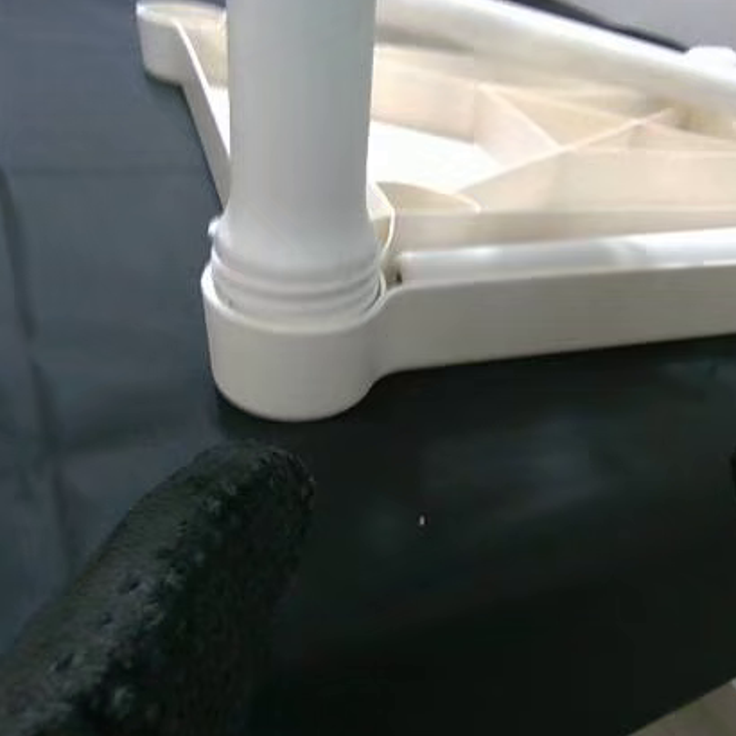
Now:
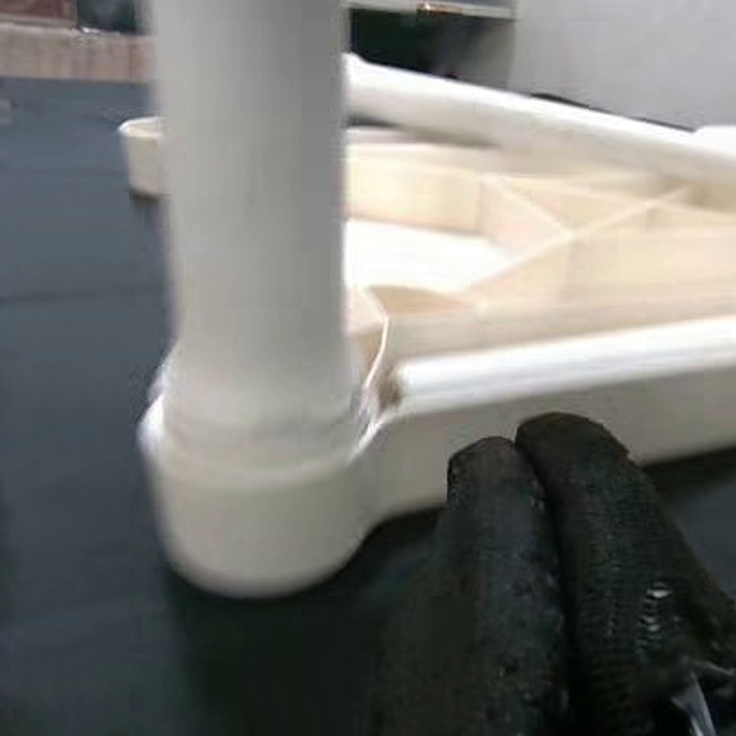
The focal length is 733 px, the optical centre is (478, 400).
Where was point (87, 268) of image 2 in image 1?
[98, 146]
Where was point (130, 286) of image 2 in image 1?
[140, 166]
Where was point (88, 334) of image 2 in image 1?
[107, 207]
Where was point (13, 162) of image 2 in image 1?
[11, 33]
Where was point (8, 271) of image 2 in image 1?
[24, 143]
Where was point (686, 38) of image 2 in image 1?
out of view
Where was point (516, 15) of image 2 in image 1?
out of view
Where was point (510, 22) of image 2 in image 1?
out of view
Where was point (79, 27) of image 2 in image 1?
out of view
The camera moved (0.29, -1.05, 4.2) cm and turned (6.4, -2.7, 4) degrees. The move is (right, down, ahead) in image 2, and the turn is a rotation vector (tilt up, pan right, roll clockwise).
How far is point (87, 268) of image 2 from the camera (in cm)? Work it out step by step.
In image 1: (98, 146)
Lens distortion: small
With the camera's turn undone = (98, 146) rotated by (-6.4, 2.7, -4) degrees = (138, 263)
Parallax in x = 138 - 87 = 51 px
Pixels from centre = 138 - 478 = -340 px
Depth = (focal length * move right - pixels from centre * move ahead) / parallax = (733 * 0.29 - (-340) * 4.2) / 51 = (212.57 - (-1428)) / 51 = 1640.57 / 51 = 32.2 cm
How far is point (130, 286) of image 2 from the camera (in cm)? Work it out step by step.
In image 1: (140, 166)
Lens distortion: small
With the camera's turn undone = (140, 166) rotated by (-6.4, 2.7, -4) degrees = (177, 279)
Parallax in x = 177 - 130 = 47 px
Pixels from centre = 177 - 478 = -301 px
Depth = (focal length * move right - pixels from centre * move ahead) / parallax = (733 * 0.29 - (-301) * 4.2) / 47 = (212.57 - (-1264.2)) / 47 = 1476.77 / 47 = 31.4 cm
